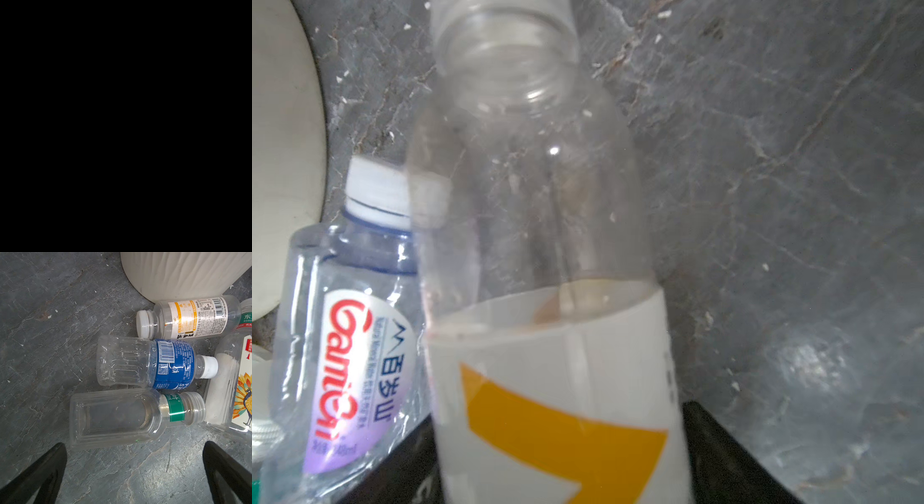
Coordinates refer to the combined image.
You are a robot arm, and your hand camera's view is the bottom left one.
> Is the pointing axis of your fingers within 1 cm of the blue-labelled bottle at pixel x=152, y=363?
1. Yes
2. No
2
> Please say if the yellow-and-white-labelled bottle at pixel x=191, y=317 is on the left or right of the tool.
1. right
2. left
1
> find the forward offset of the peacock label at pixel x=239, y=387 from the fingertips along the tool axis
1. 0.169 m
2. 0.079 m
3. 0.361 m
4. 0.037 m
2
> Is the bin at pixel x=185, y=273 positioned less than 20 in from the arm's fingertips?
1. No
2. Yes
2
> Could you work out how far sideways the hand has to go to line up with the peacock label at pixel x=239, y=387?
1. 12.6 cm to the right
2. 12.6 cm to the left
1
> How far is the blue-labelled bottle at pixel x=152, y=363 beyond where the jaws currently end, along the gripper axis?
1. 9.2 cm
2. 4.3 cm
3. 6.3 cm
1
